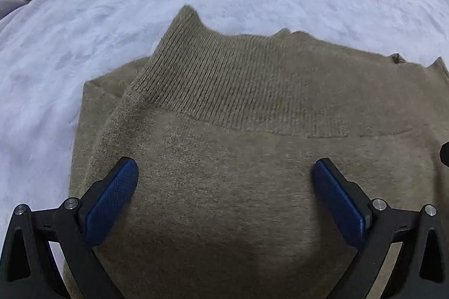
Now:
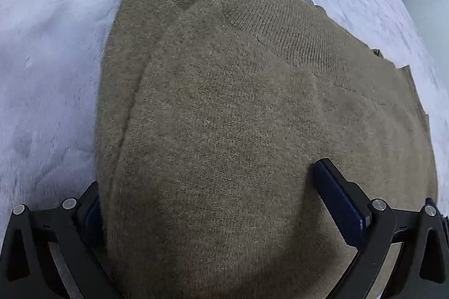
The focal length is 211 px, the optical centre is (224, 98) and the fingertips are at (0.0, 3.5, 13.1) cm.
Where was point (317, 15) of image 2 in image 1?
[288, 49]
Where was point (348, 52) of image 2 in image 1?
[341, 81]
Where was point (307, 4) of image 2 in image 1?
[274, 40]
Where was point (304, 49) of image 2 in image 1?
[264, 105]
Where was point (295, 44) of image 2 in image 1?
[251, 103]
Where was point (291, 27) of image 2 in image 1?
[244, 82]
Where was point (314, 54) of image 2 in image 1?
[281, 105]
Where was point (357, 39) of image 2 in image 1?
[364, 51]
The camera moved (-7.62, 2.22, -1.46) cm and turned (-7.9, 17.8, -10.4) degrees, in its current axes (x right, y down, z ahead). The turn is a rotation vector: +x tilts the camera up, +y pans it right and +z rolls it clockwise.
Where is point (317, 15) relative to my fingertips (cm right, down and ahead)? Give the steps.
Match in image 1: (288, 49)
Lens distortion: too large to triangulate
Depth by eye ≈ 17.0 cm
Right of the camera ≈ 8.6 cm
Down from the camera ≈ -7.7 cm
From the fingertips = (right, down, depth) - fingertips = (8.6, -7.7, 17.0) - (0.0, 3.5, 13.1) = (8.6, -11.2, 3.9) cm
If I closed now, would that point be between the fingertips? no
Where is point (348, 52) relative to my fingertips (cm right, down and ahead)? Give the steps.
Match in image 1: (341, 81)
Lens distortion: too large to triangulate
Depth by eye ≈ 17.5 cm
Right of the camera ≈ 12.1 cm
Down from the camera ≈ -4.4 cm
From the fingertips = (right, down, depth) - fingertips = (12.1, -4.4, 17.5) - (0.0, 3.5, 13.1) = (12.1, -7.9, 4.4) cm
If I closed now, would that point be between the fingertips? no
